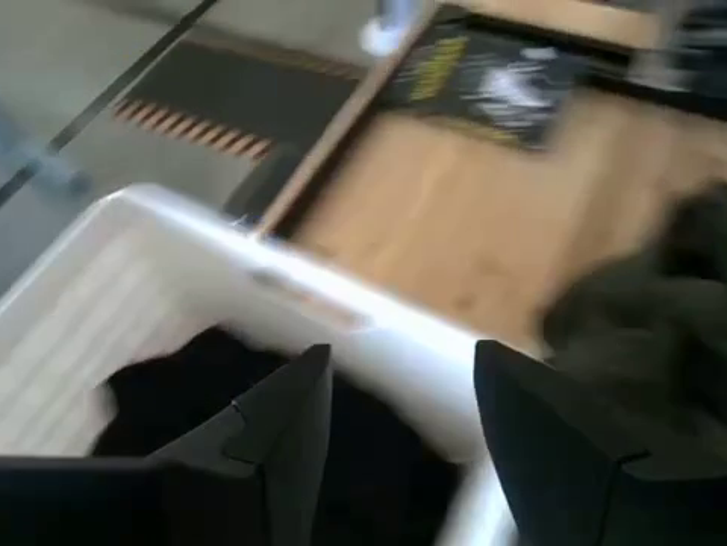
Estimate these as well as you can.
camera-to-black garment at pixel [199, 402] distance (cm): 37.4
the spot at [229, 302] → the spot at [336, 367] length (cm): 9.3
